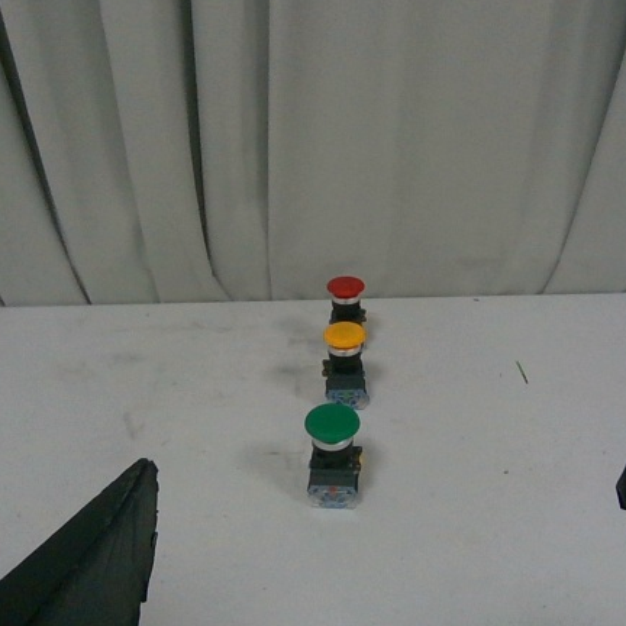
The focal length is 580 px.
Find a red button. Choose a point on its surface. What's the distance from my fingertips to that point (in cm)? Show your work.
Where the fingertips would meet: pixel (369, 461), depth ≈ 10.0 cm
Red button: pixel (344, 287), depth ≈ 57.5 cm
Forward = object depth − fingertip depth = 57.5 − 10.0 = 47.5 cm
Right of the fingertips ≈ 1.2 cm
Down from the fingertips ≈ -6.6 cm
Total distance = √(forward² + right² + down²) = √(47.5² + 1.2² + (-6.6)²) = 48.0 cm
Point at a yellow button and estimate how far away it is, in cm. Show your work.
Location: (344, 335)
Opposite edges: (325, 335), (364, 335)
Apparent size = 364 − 325 = 39 px
True size ≈ 3.3 cm
Distance from the camera = focal length × true size ÷ apparent size = 580 × 3.3 ÷ 39 = 49.1 cm
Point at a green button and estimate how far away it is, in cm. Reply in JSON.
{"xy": [331, 422], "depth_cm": 39.6}
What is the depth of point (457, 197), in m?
0.619
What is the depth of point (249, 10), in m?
0.522
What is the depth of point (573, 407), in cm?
51.9
